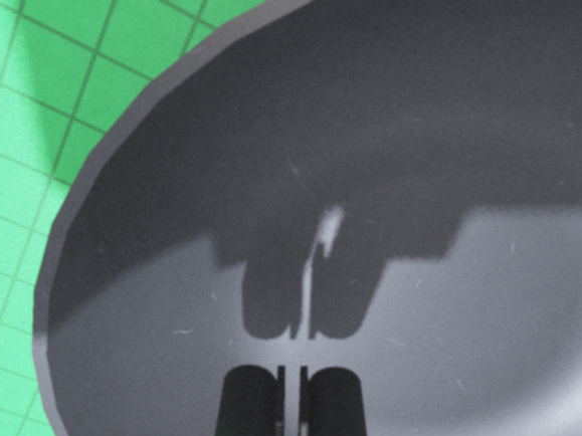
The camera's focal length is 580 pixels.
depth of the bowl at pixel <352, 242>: 14 cm
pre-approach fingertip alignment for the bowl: Right: 1 cm; up: 3 cm
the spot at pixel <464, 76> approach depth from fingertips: 2 cm
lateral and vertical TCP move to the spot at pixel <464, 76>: Right: 3 cm; up: 7 cm
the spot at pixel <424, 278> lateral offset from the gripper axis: Right: 3 cm
